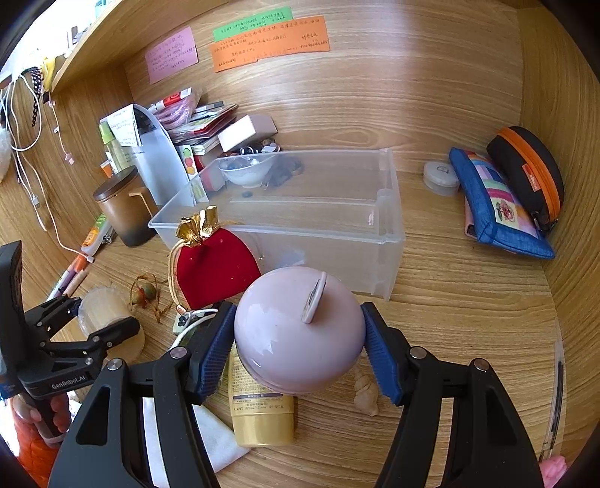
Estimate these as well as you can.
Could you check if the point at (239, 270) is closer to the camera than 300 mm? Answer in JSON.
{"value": true}

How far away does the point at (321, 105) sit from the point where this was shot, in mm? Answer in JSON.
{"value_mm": 322}

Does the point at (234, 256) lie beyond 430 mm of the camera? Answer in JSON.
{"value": false}

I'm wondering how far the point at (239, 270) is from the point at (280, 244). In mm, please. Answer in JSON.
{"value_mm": 47}

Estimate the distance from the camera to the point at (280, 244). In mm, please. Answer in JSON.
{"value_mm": 187}

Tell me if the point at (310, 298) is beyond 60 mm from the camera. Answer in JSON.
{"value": true}

